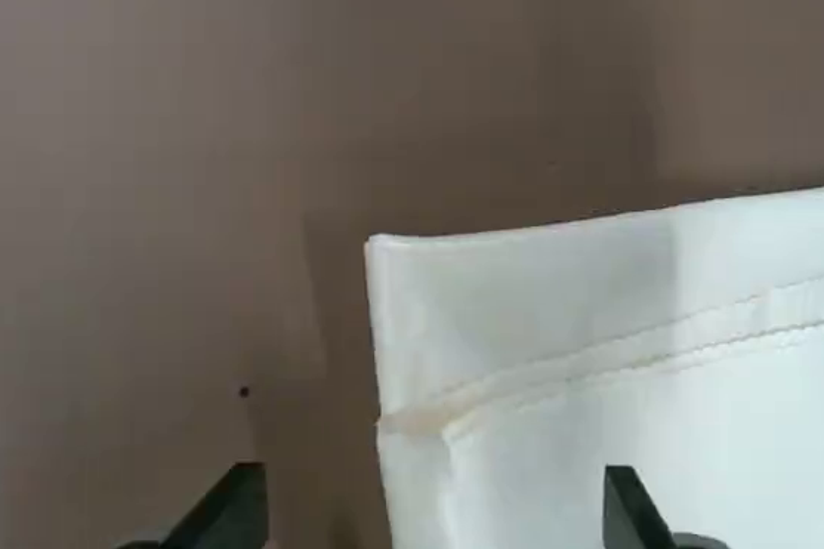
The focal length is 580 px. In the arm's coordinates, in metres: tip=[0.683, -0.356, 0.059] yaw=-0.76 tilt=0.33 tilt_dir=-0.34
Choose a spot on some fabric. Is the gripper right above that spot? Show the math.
Fabric: pixel (740, 347)
Where the gripper would land: (409, 436)
Offset right in the image ≈ 0.142 m
Offset up in the image ≈ 0.026 m
Image right, in the arm's axes = (cos(yaw), sin(yaw)) = (cos(-0.76), sin(-0.76)) = (0.725, -0.689)
Image up, in the arm's axes = (-sin(yaw), cos(yaw)) = (0.689, 0.725)
Move = offset right × image right + offset up × image up = 0.142 × (0.725, -0.689) + 0.026 × (0.689, 0.725) = (0.121, -0.079) m
Target = tip + move = (0.683, -0.356) + (0.121, -0.079) = (0.804, -0.435) m
Length of the move = √(0.121² + (-0.079)²) = 0.145 m
Lined up (within 0.02 m)? 0.145 ≥ 0.02, so no
